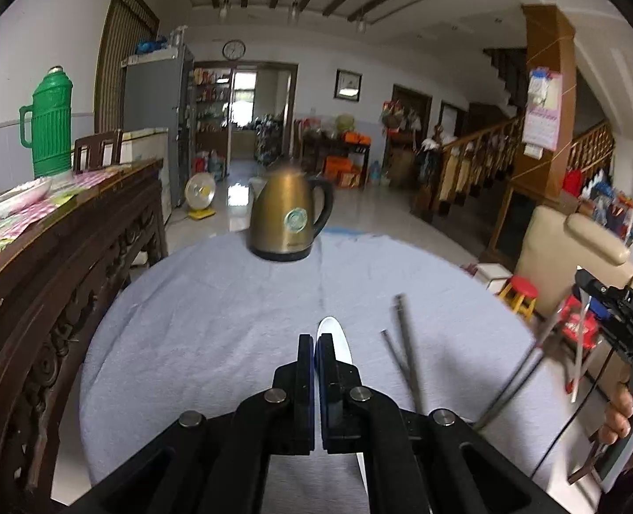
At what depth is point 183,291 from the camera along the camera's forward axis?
0.47m

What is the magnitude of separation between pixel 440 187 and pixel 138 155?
3.14 metres

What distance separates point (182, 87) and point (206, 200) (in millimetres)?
1316

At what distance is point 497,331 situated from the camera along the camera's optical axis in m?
0.46

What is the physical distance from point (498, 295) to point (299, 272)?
1732mm

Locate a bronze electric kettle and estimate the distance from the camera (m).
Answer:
[289, 217], 0.580 m

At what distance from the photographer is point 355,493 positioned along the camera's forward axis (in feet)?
0.65

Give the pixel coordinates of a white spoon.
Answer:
(335, 340)

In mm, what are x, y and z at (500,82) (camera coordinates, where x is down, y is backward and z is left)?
(-3399, -3454, -3533)

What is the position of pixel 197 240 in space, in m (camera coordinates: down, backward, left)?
(-0.140, -2.012, 0.948)

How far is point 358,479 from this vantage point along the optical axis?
0.703 feet

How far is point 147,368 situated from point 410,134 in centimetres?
555.7

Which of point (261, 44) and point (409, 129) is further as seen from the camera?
point (409, 129)

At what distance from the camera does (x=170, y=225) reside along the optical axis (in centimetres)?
224.0

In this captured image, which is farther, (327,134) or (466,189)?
(327,134)

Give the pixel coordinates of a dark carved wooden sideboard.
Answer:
(47, 256)

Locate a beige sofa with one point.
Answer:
(575, 243)

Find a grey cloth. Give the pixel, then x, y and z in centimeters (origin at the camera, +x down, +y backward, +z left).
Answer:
(223,322), at (10.7, -41.5, 15.2)

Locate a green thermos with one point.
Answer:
(49,124)

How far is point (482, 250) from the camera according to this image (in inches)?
91.62

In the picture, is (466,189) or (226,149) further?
(226,149)

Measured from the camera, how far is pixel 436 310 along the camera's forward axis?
1.682 feet

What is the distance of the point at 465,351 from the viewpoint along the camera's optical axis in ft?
1.34
